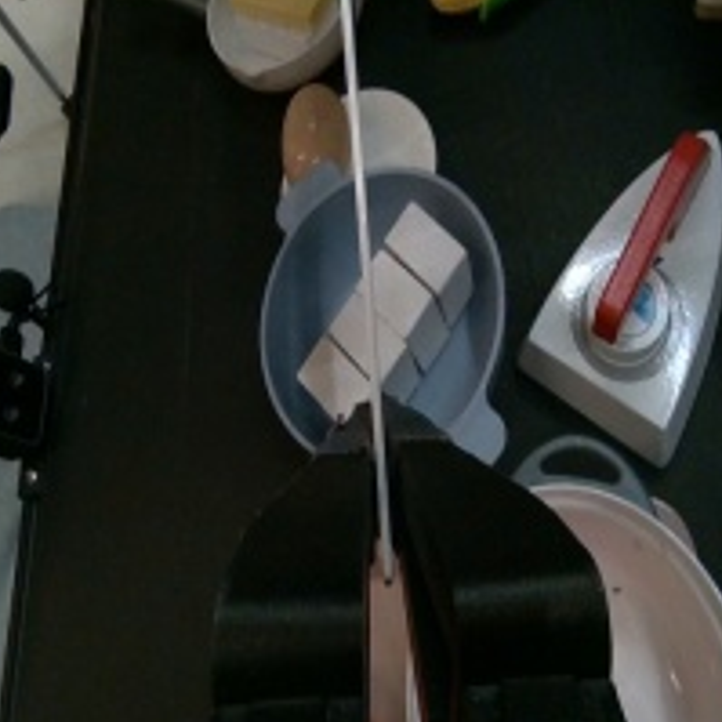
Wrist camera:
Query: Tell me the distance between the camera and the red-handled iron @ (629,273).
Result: 248 millimeters
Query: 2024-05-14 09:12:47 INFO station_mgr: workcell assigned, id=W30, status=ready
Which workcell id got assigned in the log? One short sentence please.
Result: The assigned workcell id is W30.
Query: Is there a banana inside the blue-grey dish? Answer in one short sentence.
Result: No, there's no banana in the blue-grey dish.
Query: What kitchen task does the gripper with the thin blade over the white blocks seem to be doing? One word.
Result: Cutting
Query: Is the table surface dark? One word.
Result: Yes
